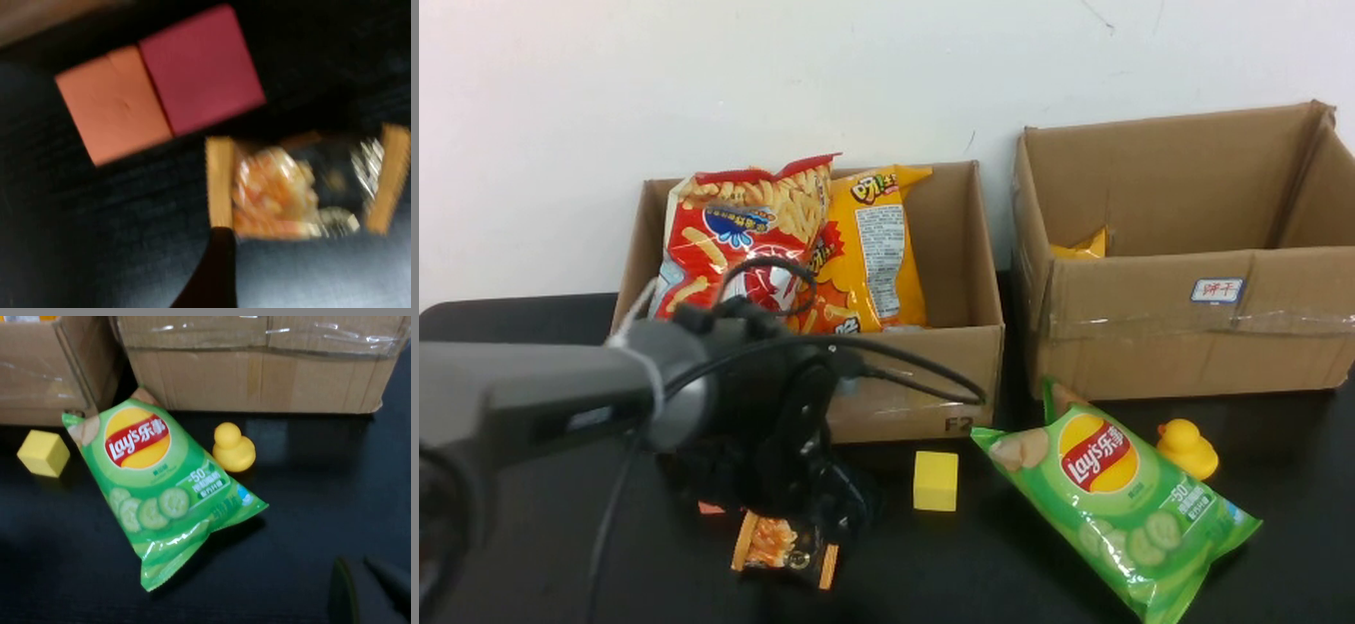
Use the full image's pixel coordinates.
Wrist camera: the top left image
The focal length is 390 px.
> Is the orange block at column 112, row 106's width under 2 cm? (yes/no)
No
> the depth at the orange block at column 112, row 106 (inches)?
Estimated at 6.3 in.
